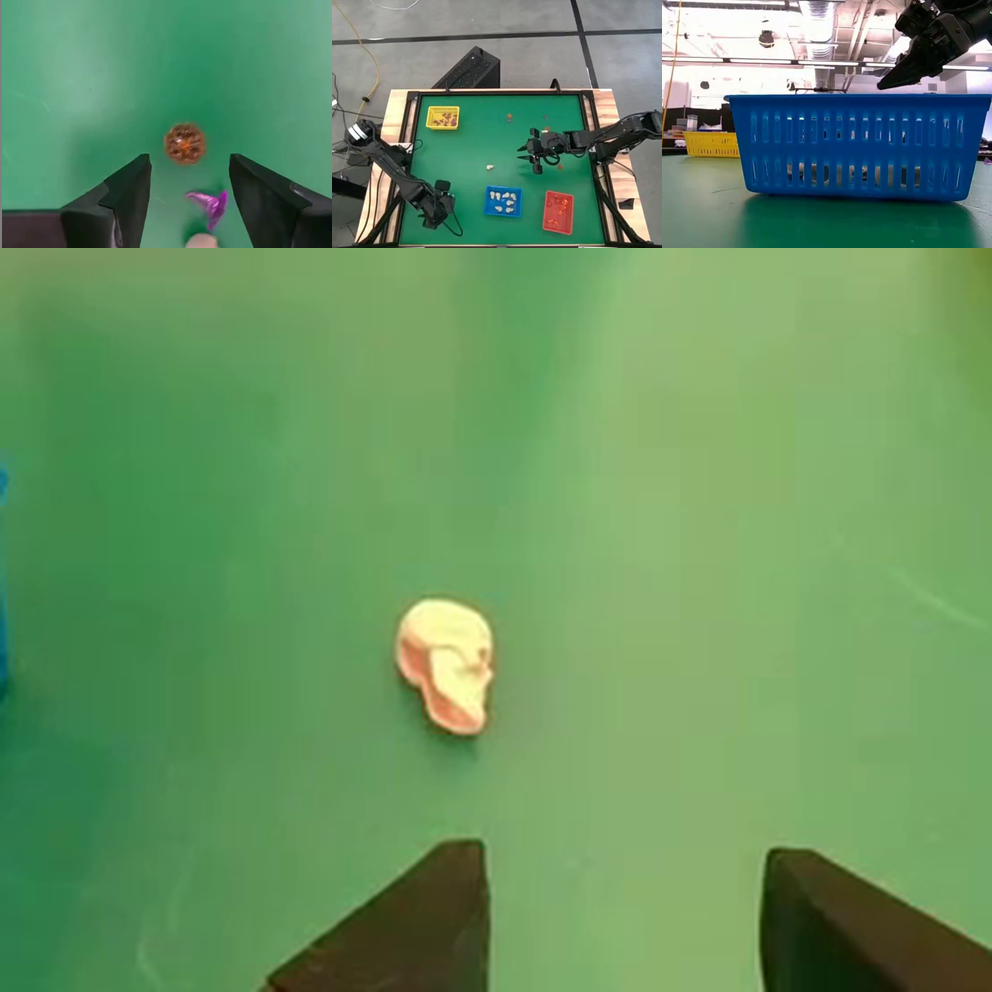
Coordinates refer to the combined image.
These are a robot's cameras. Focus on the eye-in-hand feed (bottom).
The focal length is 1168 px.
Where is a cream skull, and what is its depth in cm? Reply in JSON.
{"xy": [449, 661], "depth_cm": 26.7}
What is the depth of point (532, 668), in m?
0.288
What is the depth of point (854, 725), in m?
0.284
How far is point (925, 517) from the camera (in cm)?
32.8
